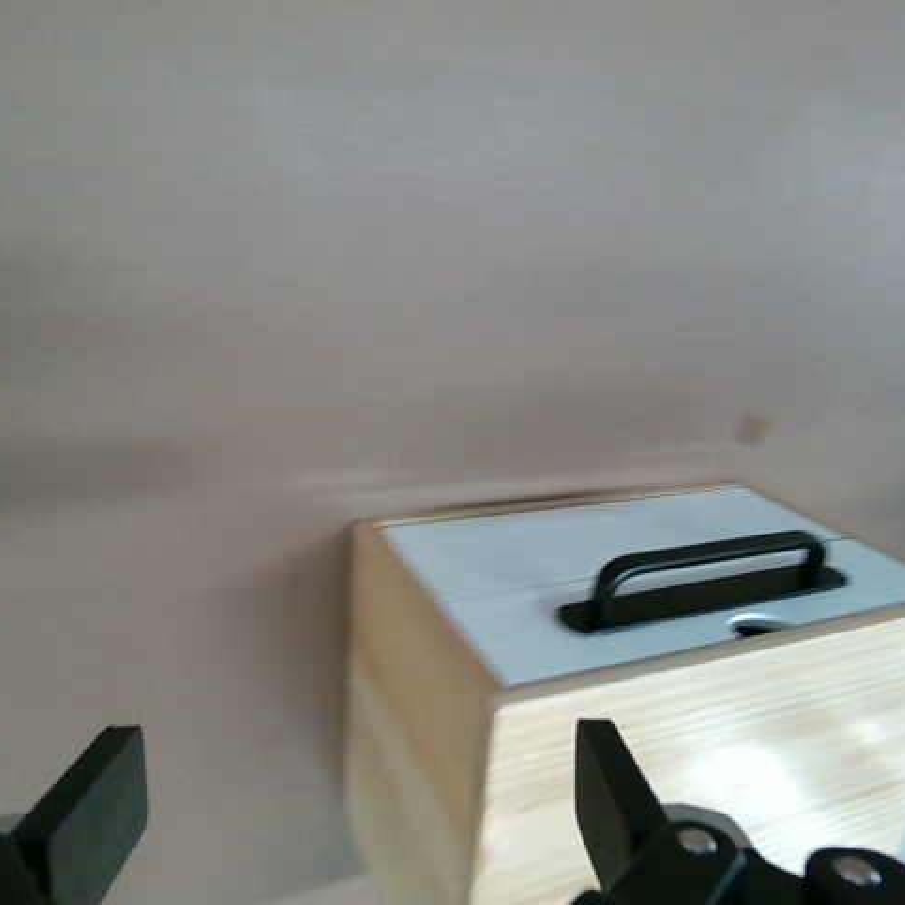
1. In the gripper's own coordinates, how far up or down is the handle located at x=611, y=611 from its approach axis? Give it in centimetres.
down: 3.7 cm
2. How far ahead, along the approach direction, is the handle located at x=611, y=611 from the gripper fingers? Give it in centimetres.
about 22.0 cm
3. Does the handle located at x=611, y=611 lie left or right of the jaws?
right
